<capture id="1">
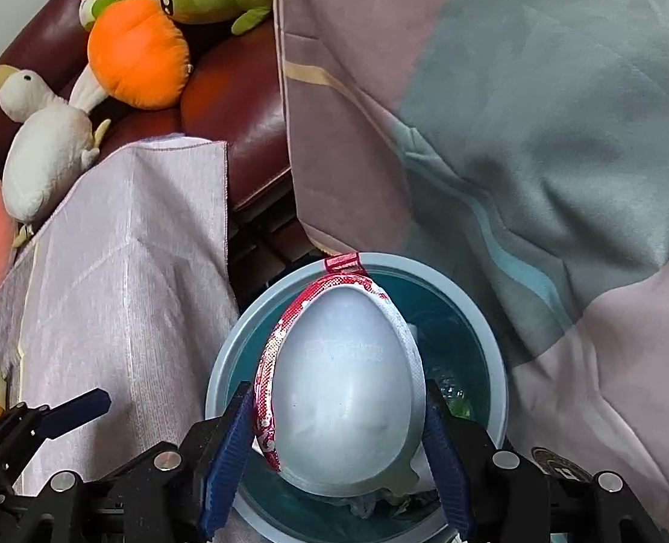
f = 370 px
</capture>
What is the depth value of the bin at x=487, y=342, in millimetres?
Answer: 219 millimetres
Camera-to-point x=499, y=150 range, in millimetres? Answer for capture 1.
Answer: 143 millimetres
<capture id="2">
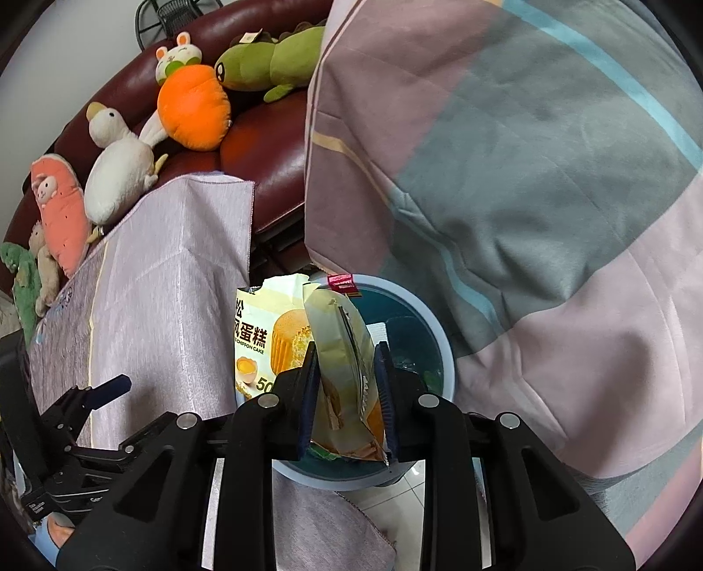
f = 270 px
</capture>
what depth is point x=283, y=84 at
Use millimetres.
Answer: 582 millimetres
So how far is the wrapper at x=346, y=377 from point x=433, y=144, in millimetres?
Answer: 164 millimetres
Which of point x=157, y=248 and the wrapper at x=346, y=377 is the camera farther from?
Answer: Point x=157, y=248
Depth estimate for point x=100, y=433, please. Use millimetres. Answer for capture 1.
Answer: 233 millimetres
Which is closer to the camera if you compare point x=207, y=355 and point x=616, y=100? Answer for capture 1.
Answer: Point x=616, y=100
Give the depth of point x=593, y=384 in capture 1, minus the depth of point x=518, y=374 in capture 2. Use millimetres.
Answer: -23 millimetres
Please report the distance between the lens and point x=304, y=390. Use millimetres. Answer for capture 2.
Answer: 85 millimetres
